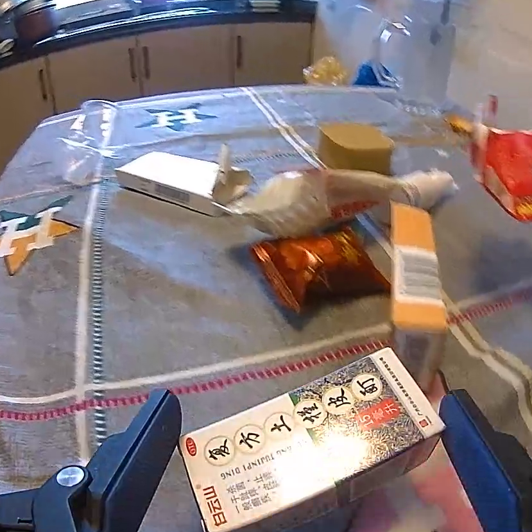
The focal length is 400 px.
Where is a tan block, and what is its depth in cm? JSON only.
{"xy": [354, 147], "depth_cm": 34.0}
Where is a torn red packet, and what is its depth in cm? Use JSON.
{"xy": [511, 163], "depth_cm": 22.2}
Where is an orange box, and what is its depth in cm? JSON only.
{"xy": [415, 273], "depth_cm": 18.6}
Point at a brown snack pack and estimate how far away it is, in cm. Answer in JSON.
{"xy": [319, 263], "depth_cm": 21.2}
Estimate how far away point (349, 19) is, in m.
1.11
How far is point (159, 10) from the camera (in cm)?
142.0
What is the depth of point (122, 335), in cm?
19.6
